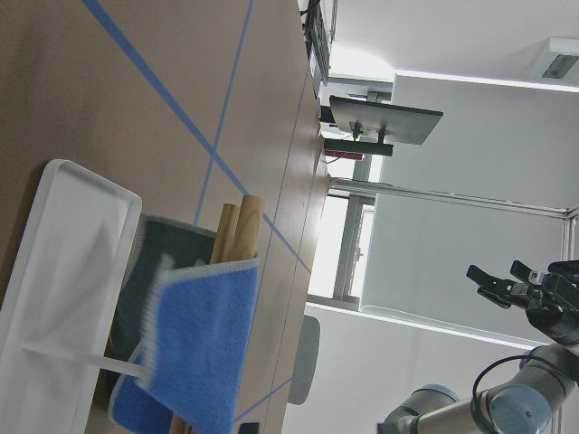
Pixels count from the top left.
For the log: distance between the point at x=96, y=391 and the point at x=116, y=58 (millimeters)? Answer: 275 mm.
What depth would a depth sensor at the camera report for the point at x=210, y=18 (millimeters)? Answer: 460 mm.
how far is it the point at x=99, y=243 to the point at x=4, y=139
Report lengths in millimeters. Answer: 115 mm.
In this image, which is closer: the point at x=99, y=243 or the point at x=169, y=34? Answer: The point at x=99, y=243.
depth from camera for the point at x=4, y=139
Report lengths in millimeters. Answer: 235 mm.
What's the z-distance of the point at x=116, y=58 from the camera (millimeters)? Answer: 318 mm.
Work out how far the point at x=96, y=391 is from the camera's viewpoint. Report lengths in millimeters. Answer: 360 mm.
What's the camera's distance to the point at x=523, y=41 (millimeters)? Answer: 2515 mm.
